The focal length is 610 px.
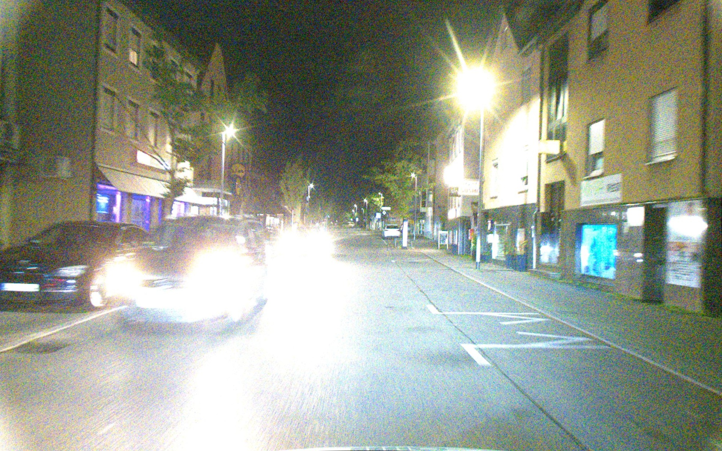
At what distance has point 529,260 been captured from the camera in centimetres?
2095

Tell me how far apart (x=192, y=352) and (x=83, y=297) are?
145 inches

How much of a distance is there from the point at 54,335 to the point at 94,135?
14.8m

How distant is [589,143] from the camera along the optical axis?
1664 cm

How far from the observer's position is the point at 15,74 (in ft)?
69.7

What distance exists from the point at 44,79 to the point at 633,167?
61.8 ft

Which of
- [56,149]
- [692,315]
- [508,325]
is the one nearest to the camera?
[508,325]

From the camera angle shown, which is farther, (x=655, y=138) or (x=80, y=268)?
(x=655, y=138)

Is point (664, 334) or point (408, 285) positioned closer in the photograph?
point (664, 334)

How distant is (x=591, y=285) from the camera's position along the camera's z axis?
624 inches

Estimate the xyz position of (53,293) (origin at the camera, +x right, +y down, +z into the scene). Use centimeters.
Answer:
(-501, 109, 970)

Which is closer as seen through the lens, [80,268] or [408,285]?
[80,268]

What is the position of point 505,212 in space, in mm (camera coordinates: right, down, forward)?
(5477, -363, 24031)

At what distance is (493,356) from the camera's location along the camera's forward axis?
7385 millimetres

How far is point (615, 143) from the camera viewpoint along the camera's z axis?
15.0 metres

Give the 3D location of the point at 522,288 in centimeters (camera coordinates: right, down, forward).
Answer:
(389, 158, 1520)

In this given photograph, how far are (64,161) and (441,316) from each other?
15.9 meters

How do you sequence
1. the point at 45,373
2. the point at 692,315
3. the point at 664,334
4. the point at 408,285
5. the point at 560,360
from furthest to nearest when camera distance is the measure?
1. the point at 408,285
2. the point at 692,315
3. the point at 664,334
4. the point at 560,360
5. the point at 45,373

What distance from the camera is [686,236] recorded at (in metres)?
11.7

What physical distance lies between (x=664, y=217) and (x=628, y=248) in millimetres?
1094

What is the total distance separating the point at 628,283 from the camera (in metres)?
14.0

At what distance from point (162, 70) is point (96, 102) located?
797 centimetres

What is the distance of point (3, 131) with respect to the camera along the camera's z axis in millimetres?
19942
